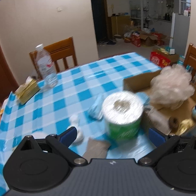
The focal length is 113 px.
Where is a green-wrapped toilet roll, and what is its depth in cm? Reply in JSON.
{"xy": [123, 114], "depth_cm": 25.2}
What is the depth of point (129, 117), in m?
0.245
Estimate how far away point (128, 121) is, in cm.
23.9
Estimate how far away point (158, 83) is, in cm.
33.7
